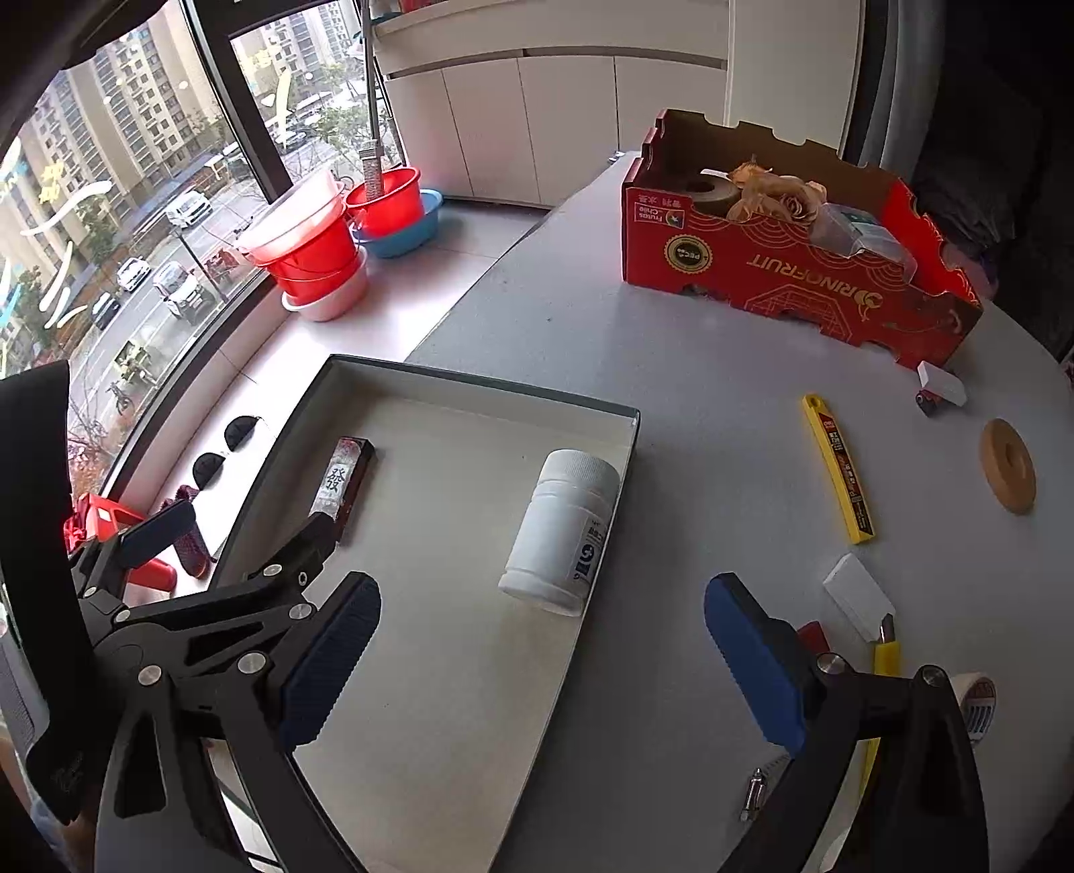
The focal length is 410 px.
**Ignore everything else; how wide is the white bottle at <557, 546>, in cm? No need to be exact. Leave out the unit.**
4

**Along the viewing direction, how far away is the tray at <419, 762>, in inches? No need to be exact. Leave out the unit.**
6

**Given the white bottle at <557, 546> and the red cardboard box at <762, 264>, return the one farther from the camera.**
red cardboard box

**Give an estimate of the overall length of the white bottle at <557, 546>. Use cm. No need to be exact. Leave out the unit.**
7

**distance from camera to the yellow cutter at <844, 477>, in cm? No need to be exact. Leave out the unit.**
20

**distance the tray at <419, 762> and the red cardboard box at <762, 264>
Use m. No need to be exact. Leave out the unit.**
0.36

